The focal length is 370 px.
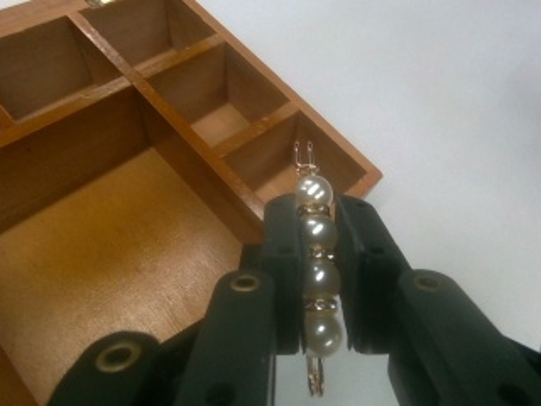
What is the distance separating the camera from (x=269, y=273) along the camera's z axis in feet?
0.251

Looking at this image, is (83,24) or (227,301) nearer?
(227,301)

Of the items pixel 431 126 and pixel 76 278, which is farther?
pixel 431 126

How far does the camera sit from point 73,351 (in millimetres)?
177

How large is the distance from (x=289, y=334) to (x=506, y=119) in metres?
0.320

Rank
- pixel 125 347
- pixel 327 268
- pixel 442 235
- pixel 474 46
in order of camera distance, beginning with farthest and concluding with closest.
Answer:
1. pixel 474 46
2. pixel 442 235
3. pixel 327 268
4. pixel 125 347

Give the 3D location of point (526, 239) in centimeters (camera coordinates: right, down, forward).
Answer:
(18.3, 2.6, 25.5)

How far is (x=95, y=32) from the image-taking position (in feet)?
0.672

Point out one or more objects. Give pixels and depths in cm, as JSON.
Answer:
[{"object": "pearl clip", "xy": [320, 261], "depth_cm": 8.9}, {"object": "wooden box", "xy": [98, 254], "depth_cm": 20.0}]

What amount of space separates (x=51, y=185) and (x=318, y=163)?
0.150m

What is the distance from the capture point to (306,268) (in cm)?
8.7

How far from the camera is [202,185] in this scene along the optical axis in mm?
206

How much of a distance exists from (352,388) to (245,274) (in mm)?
152

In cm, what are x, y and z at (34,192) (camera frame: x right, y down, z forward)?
(-12.4, -0.6, 19.5)

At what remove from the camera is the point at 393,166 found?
26.2cm

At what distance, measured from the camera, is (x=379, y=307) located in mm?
75

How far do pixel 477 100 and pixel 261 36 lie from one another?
19.3 cm

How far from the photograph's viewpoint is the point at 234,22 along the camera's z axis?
0.985 feet
